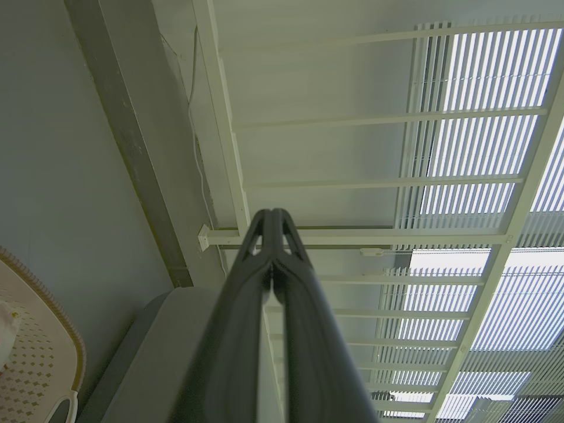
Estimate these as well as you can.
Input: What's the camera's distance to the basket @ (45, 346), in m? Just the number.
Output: 0.392
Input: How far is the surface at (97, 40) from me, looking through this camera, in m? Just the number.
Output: 0.544
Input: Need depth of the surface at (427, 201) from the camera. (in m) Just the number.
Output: 0.975
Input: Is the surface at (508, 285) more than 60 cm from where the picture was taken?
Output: Yes.
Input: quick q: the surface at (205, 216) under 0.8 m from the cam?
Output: No.
